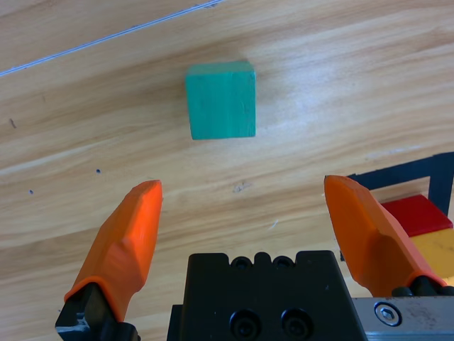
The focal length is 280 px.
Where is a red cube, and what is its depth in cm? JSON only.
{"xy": [418, 214], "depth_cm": 23.1}
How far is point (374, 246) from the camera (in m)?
0.095
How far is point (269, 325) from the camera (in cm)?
6.1
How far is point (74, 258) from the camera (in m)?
0.283
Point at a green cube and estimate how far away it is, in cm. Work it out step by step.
Position in the image: (220, 101)
Endpoints: (187, 103), (256, 98)
Size in the image = √((256 − 187)² + (103 − 98)²) = 69 px
True size ≈ 4.0 cm
Depth = focal length × true size ÷ size in the image = 280 × 4.0 ÷ 69 = 16.2 cm
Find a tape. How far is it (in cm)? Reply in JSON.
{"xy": [416, 174], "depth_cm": 23.8}
